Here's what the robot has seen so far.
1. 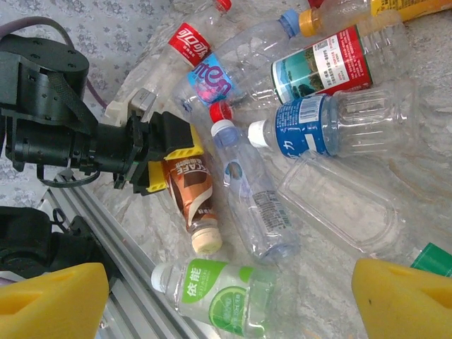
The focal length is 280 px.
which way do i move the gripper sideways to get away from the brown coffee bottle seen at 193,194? right
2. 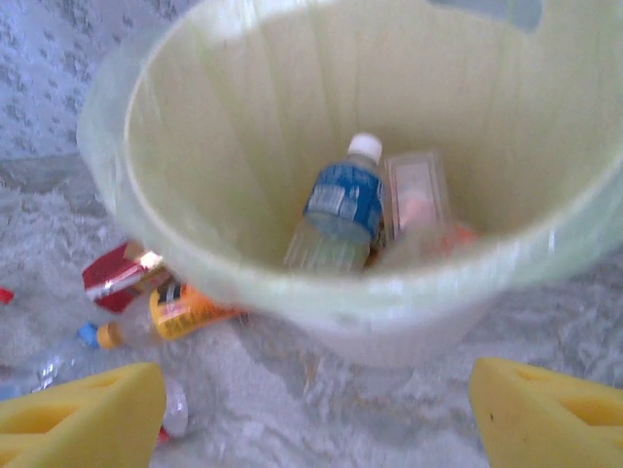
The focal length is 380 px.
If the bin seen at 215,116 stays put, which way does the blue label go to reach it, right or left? left
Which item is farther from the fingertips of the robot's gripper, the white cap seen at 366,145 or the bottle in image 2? the white cap
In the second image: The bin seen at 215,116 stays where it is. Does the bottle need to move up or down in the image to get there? up
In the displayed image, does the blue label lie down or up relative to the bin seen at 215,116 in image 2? down
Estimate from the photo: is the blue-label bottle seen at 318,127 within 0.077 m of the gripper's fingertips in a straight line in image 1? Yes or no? no
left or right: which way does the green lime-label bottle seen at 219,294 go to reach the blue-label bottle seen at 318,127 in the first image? right
